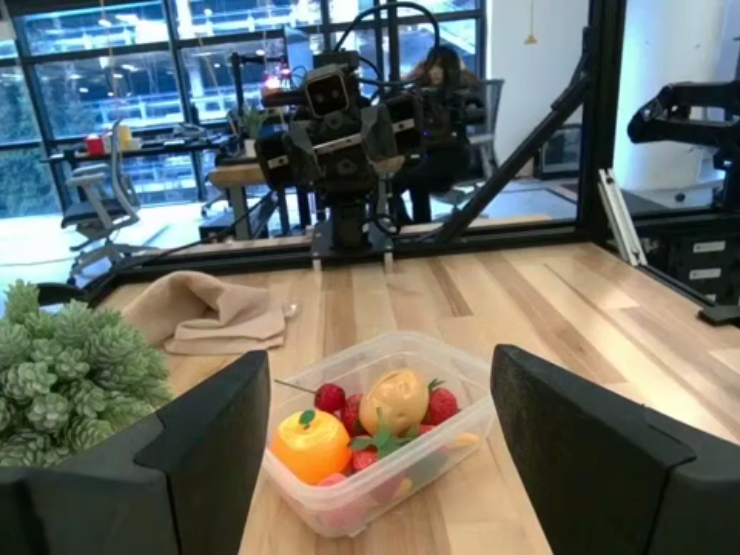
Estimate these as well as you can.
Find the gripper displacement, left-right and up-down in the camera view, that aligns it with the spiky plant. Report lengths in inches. left by 7.1; down by 3.6
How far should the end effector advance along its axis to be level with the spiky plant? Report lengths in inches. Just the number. 5.2
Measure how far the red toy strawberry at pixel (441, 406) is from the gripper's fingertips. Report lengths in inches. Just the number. 10.7
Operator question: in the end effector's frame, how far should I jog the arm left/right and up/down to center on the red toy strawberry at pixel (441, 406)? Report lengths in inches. right by 2.7; down by 6.0
